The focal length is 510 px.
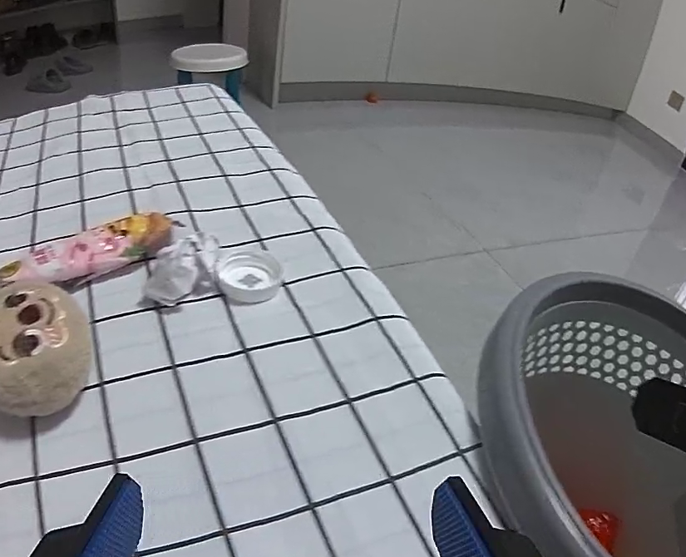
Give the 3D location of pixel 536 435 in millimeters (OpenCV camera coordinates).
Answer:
(89, 68, 211)

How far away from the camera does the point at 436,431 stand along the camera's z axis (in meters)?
0.236

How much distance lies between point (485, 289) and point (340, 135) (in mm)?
752

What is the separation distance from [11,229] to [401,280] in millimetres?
820

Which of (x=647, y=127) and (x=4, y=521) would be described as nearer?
(x=4, y=521)

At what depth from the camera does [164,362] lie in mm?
246

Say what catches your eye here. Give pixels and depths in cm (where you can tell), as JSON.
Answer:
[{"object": "basket", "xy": [530, 370]}, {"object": "small stool", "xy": [209, 62], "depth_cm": 147.2}, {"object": "beige plush toy", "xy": [28, 357], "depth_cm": 19.0}, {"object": "crumpled white wrapper", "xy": [182, 278], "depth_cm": 27.0}, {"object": "pink snack wrapper", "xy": [89, 249], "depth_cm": 28.0}, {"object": "white lid", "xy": [251, 276], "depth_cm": 30.9}]

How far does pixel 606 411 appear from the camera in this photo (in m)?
0.383

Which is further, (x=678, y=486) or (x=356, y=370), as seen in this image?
(x=678, y=486)

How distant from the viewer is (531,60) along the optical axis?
2.010m

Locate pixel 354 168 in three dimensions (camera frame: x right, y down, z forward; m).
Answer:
(0.036, -0.310, 1.415)

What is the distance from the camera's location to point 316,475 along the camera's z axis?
8.31 inches

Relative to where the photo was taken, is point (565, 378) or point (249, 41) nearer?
point (565, 378)

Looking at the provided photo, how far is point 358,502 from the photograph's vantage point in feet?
0.667

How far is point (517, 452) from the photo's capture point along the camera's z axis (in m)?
0.208

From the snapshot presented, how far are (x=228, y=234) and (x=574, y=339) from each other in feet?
0.862

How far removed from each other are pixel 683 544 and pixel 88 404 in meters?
0.439

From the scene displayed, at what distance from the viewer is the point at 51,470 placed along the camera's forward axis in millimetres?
188
